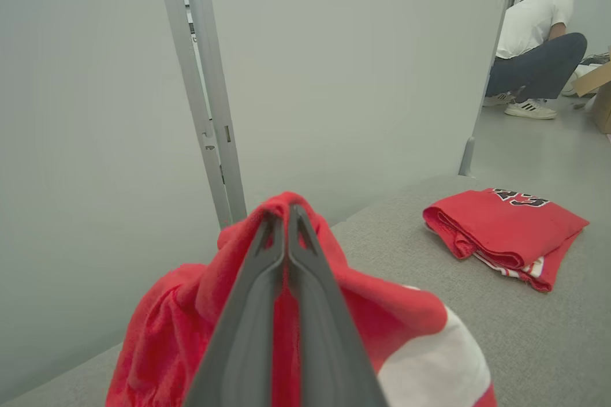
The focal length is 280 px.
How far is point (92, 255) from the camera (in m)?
0.53
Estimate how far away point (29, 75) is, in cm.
38.1
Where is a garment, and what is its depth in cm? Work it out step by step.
Pixel: (502, 226)
Endpoints: (436, 202), (564, 254)
Size in pixels = √((564 − 436)² + (254 − 202)²) = 138 px
Physical size ≈ 18.5 cm
Distance = focal length × physical size ÷ size in pixels = 280 × 18.5 ÷ 138 = 37.5 cm
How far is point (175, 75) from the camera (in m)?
0.49
